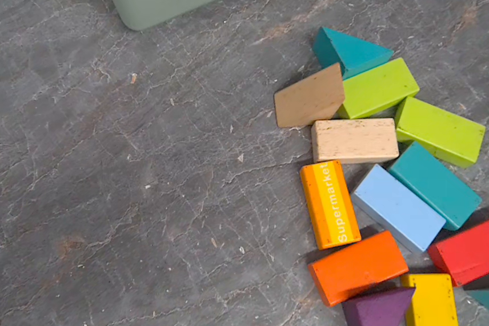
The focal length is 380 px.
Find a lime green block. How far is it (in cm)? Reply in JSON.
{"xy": [451, 136], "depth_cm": 28.6}
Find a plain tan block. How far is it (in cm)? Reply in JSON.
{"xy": [356, 141], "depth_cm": 28.9}
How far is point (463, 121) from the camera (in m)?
0.289
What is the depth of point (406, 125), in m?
0.290
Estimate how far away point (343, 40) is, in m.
0.294
